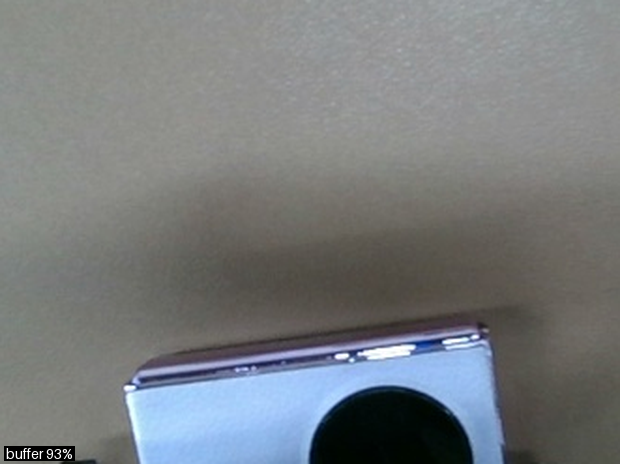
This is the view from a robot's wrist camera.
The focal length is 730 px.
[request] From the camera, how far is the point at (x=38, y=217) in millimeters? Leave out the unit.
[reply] 160
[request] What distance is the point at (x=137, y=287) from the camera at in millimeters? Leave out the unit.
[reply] 159
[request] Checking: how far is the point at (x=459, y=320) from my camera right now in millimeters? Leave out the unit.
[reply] 148
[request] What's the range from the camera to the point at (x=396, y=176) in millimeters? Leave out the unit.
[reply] 148
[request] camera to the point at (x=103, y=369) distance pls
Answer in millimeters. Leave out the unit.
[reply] 163
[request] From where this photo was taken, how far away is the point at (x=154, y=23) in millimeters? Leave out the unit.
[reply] 150
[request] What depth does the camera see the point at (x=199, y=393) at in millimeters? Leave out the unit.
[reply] 145
